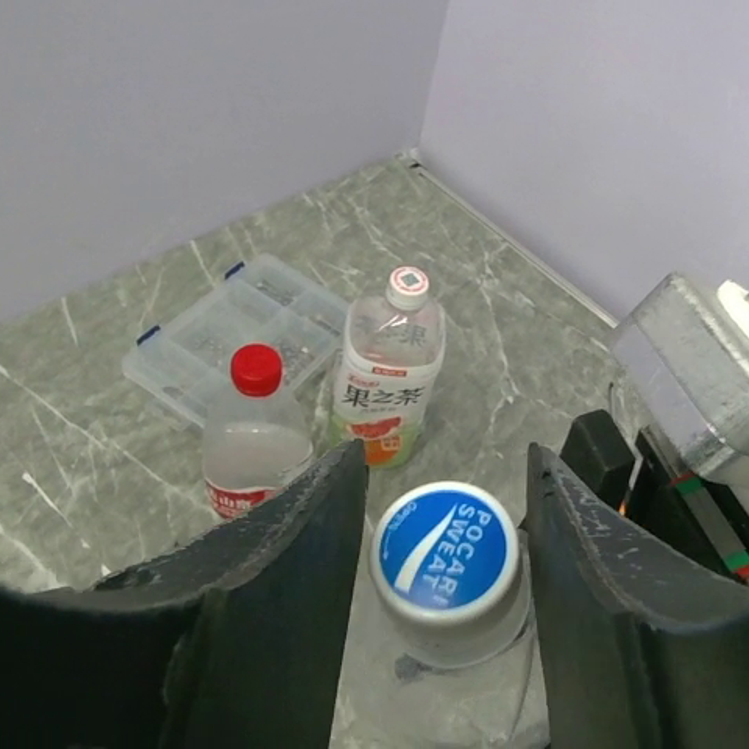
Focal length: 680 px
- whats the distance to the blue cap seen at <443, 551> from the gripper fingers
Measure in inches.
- 1.1 inches.
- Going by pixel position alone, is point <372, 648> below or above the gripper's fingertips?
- Below.
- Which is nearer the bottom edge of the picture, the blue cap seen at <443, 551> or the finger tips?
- The blue cap seen at <443, 551>.
